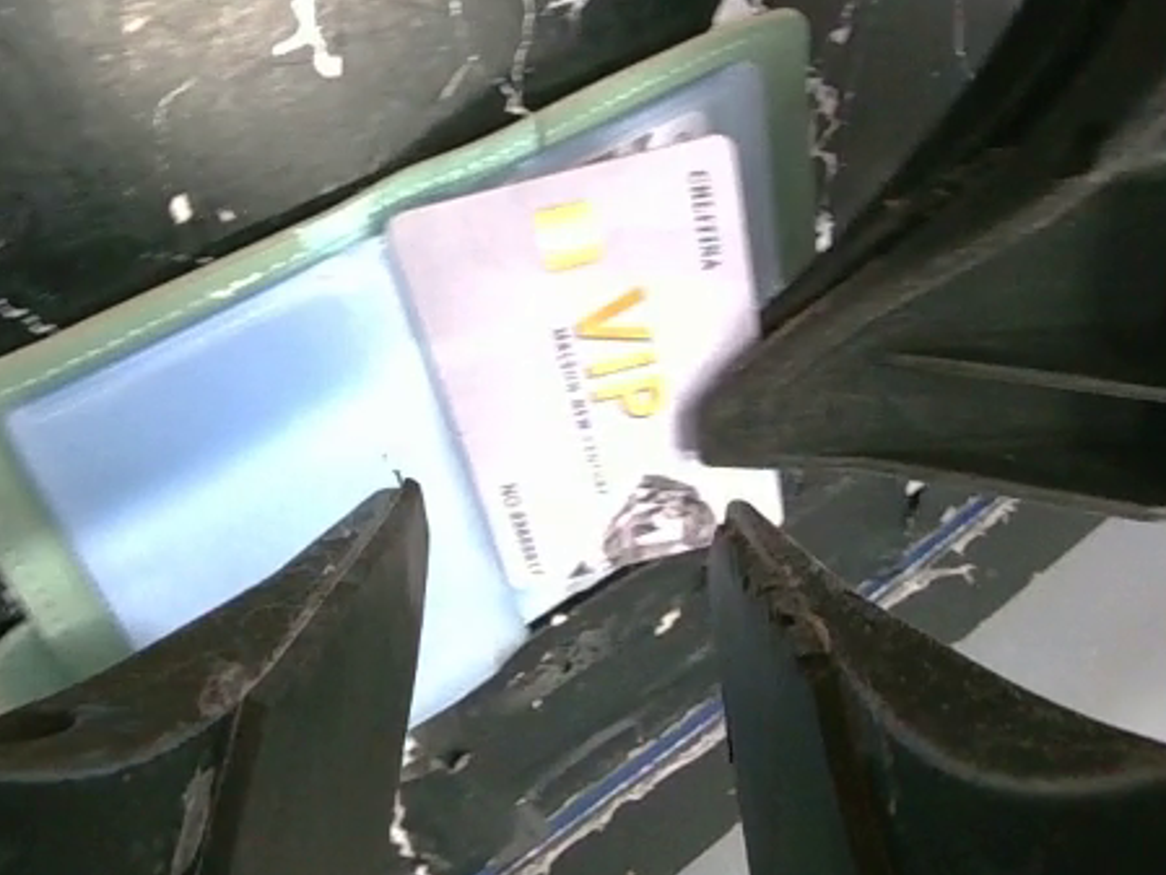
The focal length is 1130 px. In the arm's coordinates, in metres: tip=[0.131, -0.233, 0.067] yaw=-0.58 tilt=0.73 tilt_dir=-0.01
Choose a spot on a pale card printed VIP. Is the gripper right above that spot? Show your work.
Pale card printed VIP: at (577, 268)
Spot straight below the gripper: (382, 360)
Offset right in the image ≈ 0.038 m
Offset up in the image ≈ 0.007 m
Image right, in the arm's axes = (cos(yaw), sin(yaw)) = (cos(-0.58), sin(-0.58)) = (0.836, -0.548)
Image up, in the arm's axes = (-sin(yaw), cos(yaw)) = (0.548, 0.836)
Move = offset right × image right + offset up × image up = 0.038 × (0.836, -0.548) + 0.007 × (0.548, 0.836) = (0.036, -0.015) m
New position = tip + move = (0.131, -0.233) + (0.036, -0.015) = (0.167, -0.248) m
Distance to move = √(0.036² + (-0.015)²) = 0.039 m
Lined up (within 0.02 m)? 0.039 ≥ 0.02, so no
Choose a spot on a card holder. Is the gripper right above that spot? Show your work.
Card holder: at (172, 437)
Spot straight below the gripper: (382, 360)
Offset right in the image ≈ -0.034 m
Offset up in the image ≈ -0.002 m
Image right, in the arm's axes = (cos(yaw), sin(yaw)) = (cos(-0.58), sin(-0.58)) = (0.836, -0.548)
Image up, in the arm's axes = (-sin(yaw), cos(yaw)) = (0.548, 0.836)
Move = offset right × image right + offset up × image up = -0.034 × (0.836, -0.548) + (-0.002) × (0.548, 0.836) = (-0.030, 0.017) m
New position = tip + move = (0.131, -0.233) + (-0.030, 0.017) = (0.101, -0.216) m
Distance to move = √((-0.030)² + 0.017²) = 0.034 m
Lined up (within 0.02 m)? 0.034 ≥ 0.02, so no
